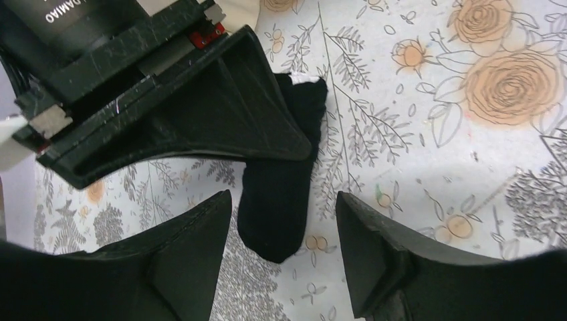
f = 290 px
i need the depth for the spot at pixel (x=50, y=224)
A rough figure will do. Write numbers in words.

sixteen inches

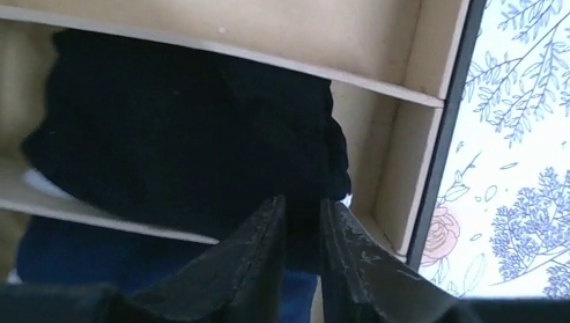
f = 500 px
i need the depth for the spot at pixel (x=53, y=87)
A rough figure will do. Write numbers in words.

seven inches

